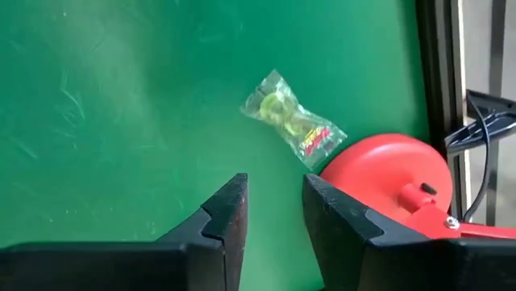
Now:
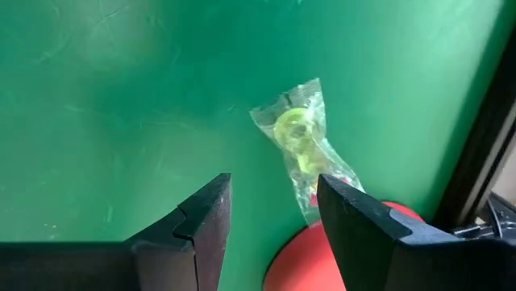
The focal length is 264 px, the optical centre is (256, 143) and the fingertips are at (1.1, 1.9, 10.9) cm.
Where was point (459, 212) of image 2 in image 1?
[444, 120]
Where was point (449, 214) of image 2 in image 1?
[438, 125]
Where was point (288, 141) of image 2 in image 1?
[273, 117]
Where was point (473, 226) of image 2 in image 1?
[461, 128]
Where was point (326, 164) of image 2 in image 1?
[308, 123]
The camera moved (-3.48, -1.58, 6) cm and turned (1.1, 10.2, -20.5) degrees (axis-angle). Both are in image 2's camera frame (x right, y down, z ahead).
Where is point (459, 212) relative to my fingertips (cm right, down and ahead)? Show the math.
In image 1: (444, 120)
Lens distortion: small
Corrected for the turn = (444, 120) rotated by (-1.1, -10.2, 20.5) degrees = (377, 180)
Parallax in x = 377 - 459 = -82 px
Pixels from centre = 377 - 256 = 121 px
Depth = (focal length * move right - pixels from centre * move ahead) / parallax = (264 * (-3.48) - 121 * 6) / (-82) = (-918.72 - 726) / (-82) = -1644.72 / (-82) = 20.1 cm
Right of the camera ~ 15.8 cm
Down from the camera ~ 5.2 cm
From the fingertips = (right, down, depth) - fingertips = (15.8, 5.2, 20.1) - (1.1, 1.9, 10.9) = (14.7, 3.3, 9.2) cm
Is that point where the fingertips would close? no
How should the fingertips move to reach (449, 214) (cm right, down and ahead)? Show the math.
In image 1: (438, 125)
Lens distortion: small
Corrected for the turn = (438, 125) rotated by (-1.1, -10.2, 20.5) degrees = (371, 182)
Parallax in x = 371 - 449 = -78 px
Pixels from centre = 371 - 256 = 115 px
Depth = (focal length * move right - pixels from centre * move ahead) / parallax = (264 * (-3.48) - 115 * 6) / (-78) = (-918.72 - 690) / (-78) = -1608.72 / (-78) = 20.6 cm
Right of the camera ~ 15.3 cm
Down from the camera ~ 5.6 cm
From the fingertips = (right, down, depth) - fingertips = (15.3, 5.6, 20.6) - (1.1, 1.9, 10.9) = (14.2, 3.7, 9.7) cm
Is that point where the fingertips would close? no
